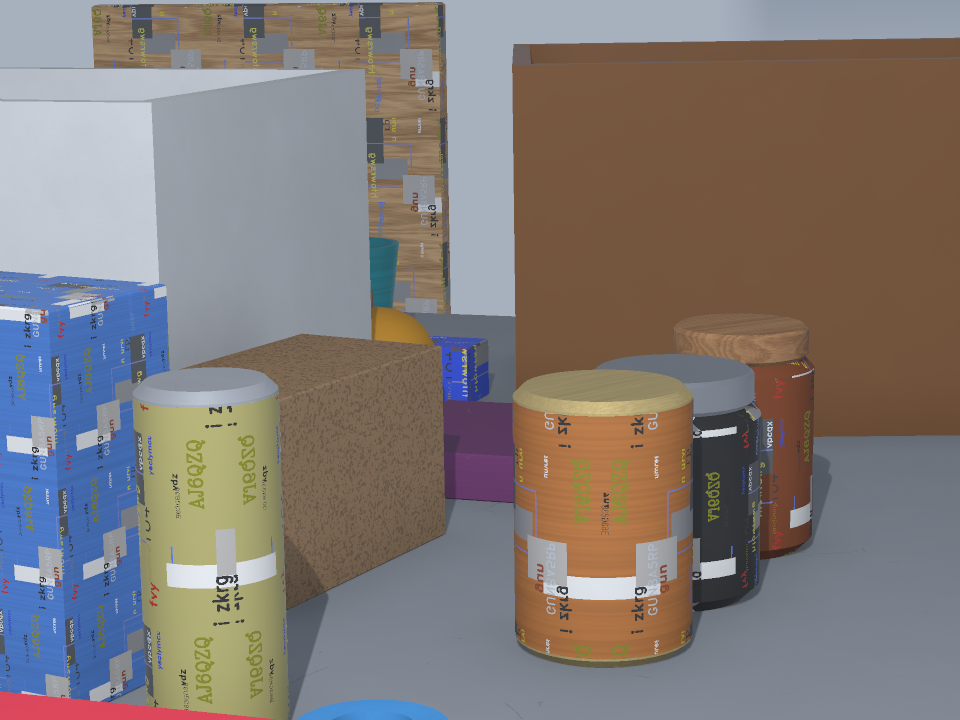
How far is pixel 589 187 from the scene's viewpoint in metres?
1.247

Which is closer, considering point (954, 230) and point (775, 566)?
point (775, 566)

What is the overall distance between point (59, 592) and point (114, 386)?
0.266ft

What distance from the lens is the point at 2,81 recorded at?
4.210 feet

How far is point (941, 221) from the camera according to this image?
1247mm

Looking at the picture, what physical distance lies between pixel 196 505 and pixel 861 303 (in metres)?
0.591

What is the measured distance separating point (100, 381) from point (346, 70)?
0.427 m

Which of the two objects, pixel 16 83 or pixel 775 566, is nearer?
pixel 775 566

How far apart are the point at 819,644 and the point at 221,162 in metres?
0.375

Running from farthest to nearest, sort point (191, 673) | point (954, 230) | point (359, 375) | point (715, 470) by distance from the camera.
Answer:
point (954, 230)
point (359, 375)
point (715, 470)
point (191, 673)

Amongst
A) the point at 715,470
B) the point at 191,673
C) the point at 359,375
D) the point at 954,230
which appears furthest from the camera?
the point at 954,230

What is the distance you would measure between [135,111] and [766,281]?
0.429 metres

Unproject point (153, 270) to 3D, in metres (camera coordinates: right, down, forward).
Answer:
(-0.150, -0.041, 0.993)

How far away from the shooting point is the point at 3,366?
80.7 centimetres

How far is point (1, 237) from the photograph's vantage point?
3.334ft

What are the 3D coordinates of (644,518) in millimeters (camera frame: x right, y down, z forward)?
(66, 63, 860)

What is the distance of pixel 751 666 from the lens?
0.872m

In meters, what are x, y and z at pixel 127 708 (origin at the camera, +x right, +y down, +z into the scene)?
(-0.081, 0.080, 0.497)

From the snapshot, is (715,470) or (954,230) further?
(954,230)

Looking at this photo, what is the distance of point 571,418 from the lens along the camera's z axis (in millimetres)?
852

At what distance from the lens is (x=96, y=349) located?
817 mm

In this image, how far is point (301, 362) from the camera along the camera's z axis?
1.018 metres

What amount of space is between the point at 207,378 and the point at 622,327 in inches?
20.02
